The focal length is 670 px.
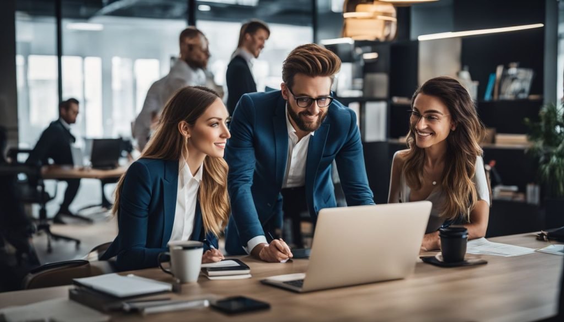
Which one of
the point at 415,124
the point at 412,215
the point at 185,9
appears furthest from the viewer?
the point at 185,9

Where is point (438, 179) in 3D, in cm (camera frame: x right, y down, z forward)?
(66, 8, 283)

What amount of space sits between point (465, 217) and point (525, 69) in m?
4.00

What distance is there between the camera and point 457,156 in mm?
2813

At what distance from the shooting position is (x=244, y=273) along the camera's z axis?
79.0 inches

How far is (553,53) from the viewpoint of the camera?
19.9ft

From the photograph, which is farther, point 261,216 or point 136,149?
point 136,149

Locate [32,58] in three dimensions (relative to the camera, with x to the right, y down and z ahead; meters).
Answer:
(-2.24, -0.92, 6.00)

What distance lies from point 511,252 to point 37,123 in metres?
4.76

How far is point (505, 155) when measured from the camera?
6.51 metres

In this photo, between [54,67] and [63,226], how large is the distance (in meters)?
1.47

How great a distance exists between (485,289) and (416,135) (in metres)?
1.09

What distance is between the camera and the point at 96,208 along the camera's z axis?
6398mm

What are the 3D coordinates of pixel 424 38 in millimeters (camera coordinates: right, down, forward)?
(1512, -1301, 7114)

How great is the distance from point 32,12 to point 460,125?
14.8 ft

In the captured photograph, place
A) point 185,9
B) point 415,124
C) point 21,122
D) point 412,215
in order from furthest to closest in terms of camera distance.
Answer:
point 185,9
point 21,122
point 415,124
point 412,215

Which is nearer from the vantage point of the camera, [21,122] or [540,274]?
[540,274]

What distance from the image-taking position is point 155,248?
239 cm

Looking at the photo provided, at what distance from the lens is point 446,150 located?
9.47 ft

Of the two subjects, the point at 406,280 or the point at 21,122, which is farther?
the point at 21,122

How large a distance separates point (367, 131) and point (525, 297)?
5526 mm

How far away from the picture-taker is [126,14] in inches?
266

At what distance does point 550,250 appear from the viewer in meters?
2.44
